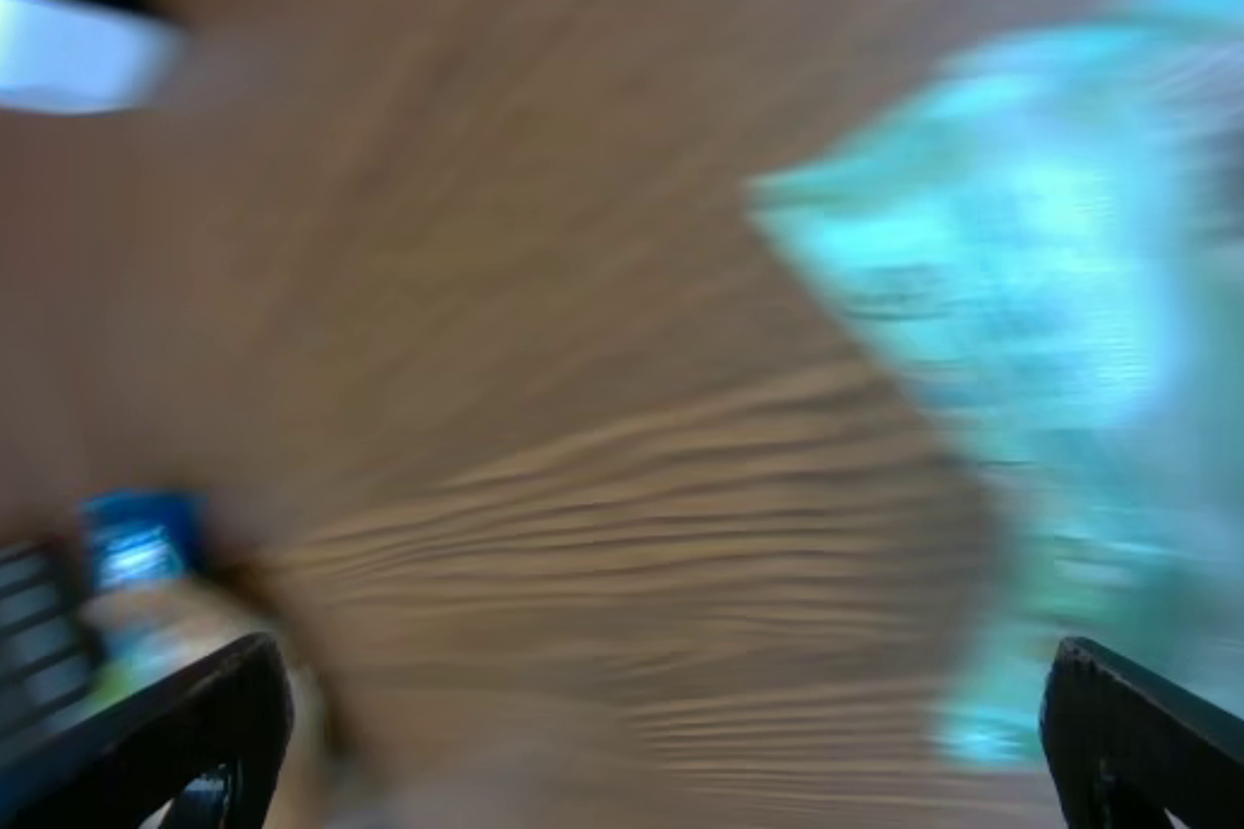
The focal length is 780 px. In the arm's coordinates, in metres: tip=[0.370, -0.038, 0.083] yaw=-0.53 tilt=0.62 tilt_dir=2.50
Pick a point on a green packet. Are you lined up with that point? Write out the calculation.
Green packet: at (1127, 212)
Going straight down, the gripper lands at: (924, 427)
Gap right in the picture ≈ 0.029 m
Gap up in the picture ≈ 0.049 m
Picture right, in the arm's axes = (cos(yaw), sin(yaw)) = (cos(-0.53), sin(-0.53)) = (0.863, -0.506)
Picture up, in the arm's axes = (-sin(yaw), cos(yaw)) = (0.506, 0.863)
Move = gap right × picture right + gap up × picture up = 0.029 × (0.863, -0.506) + 0.049 × (0.506, 0.863) = (0.050, 0.028) m
New position = tip + move = (0.370, -0.038) + (0.050, 0.028) = (0.420, -0.010) m
Length of the move = √(0.050² + 0.028²) = 0.057 m
Lined up (within 0.02 m)? 0.057 ≥ 0.02, so no
